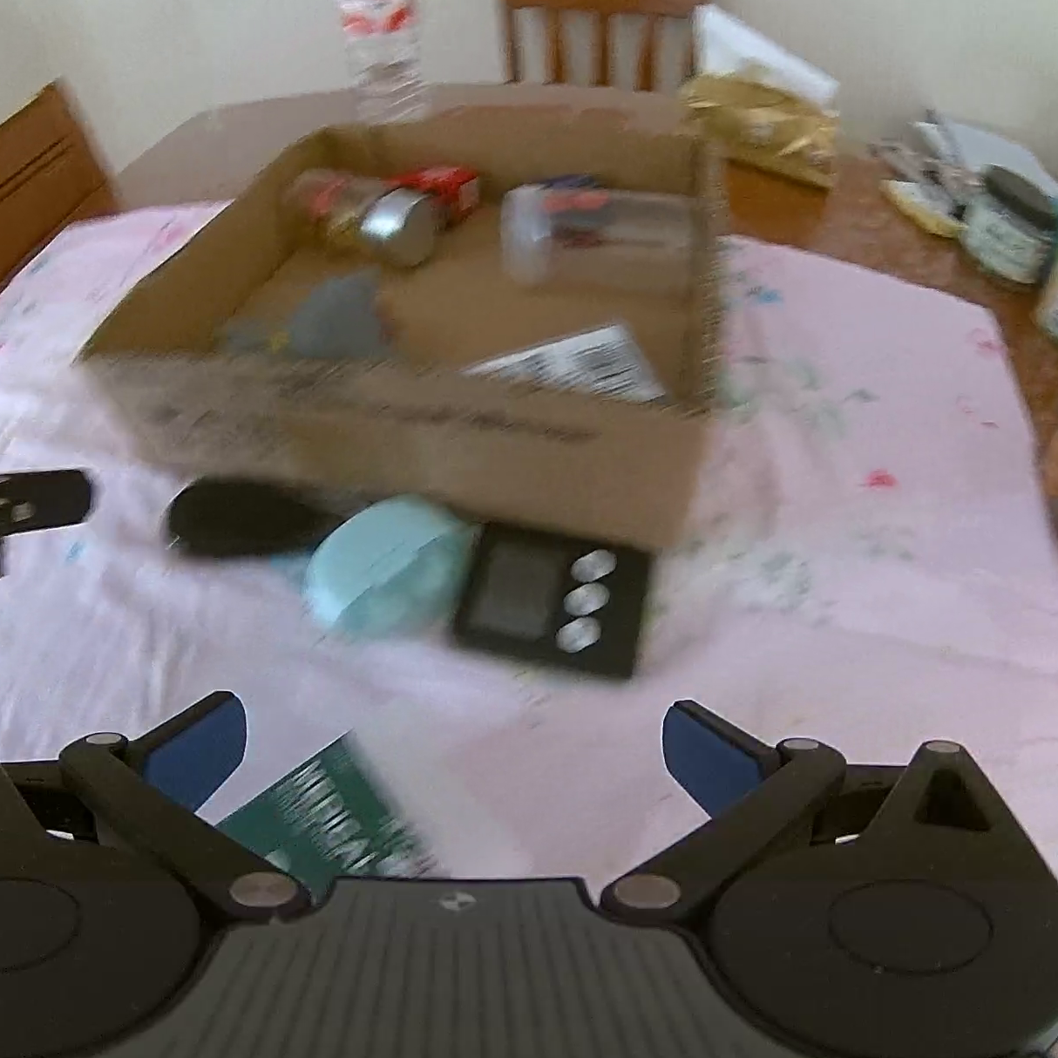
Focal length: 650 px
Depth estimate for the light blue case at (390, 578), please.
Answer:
That's 22.4 centimeters.
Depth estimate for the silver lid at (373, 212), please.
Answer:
That's 30.8 centimeters.
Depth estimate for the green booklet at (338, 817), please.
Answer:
That's 16.3 centimeters.
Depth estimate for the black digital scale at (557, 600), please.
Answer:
That's 22.8 centimeters.
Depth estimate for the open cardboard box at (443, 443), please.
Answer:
That's 21.6 centimeters.
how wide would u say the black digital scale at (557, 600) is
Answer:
About 6.7 centimeters.
